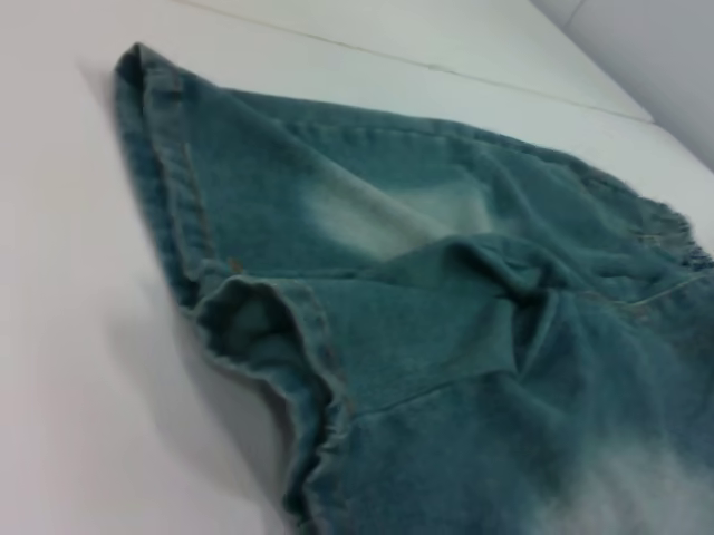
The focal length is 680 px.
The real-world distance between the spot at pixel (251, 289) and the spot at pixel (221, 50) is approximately 24cm.
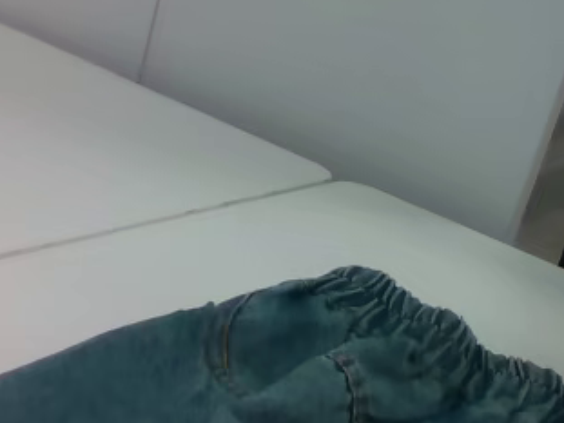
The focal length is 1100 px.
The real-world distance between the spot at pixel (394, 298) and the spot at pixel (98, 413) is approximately 17cm.
